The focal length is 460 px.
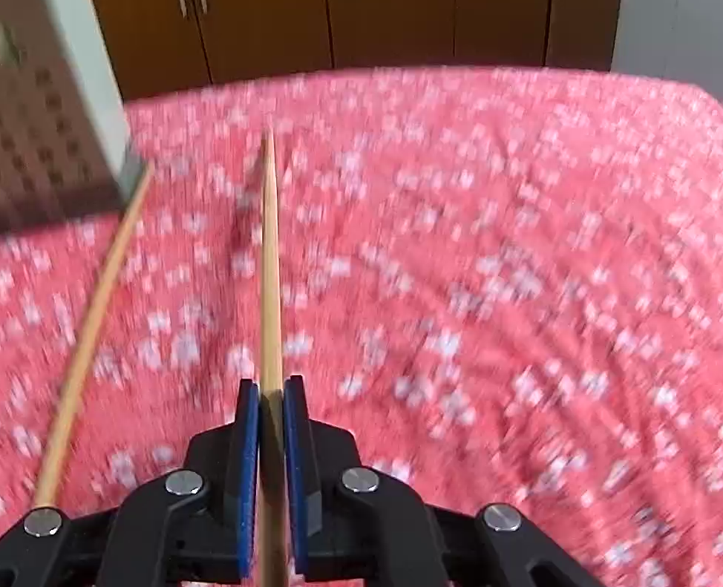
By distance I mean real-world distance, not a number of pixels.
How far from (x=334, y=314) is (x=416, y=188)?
0.092 meters

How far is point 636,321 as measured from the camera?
17.6 centimetres

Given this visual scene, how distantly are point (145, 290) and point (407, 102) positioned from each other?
220mm

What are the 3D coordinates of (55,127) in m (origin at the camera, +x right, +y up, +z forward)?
(-0.146, 0.082, 0.175)

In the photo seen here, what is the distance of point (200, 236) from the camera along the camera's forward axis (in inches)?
8.24

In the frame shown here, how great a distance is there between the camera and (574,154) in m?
0.266

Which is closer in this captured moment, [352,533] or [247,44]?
[352,533]

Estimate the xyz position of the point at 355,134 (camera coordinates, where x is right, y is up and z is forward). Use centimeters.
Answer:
(-0.2, 9.7, 27.1)

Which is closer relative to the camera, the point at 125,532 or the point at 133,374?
the point at 125,532

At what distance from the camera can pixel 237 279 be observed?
19.1cm

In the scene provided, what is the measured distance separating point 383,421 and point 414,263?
0.076 m

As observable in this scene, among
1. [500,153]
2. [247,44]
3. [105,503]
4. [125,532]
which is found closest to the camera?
[125,532]

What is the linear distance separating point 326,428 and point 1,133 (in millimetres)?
213

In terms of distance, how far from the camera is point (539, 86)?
337 mm

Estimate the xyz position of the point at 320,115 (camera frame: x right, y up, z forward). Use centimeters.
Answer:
(-2.4, 11.9, 28.9)

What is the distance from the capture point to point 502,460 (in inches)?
5.46

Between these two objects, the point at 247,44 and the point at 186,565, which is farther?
the point at 247,44

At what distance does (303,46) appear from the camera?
121.4cm

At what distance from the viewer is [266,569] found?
3.68 inches

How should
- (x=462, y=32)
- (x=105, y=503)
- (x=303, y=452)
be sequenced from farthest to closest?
(x=462, y=32) → (x=105, y=503) → (x=303, y=452)

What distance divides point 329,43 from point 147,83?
0.564m

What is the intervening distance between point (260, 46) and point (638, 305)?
129.8 centimetres

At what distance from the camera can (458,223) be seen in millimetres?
217
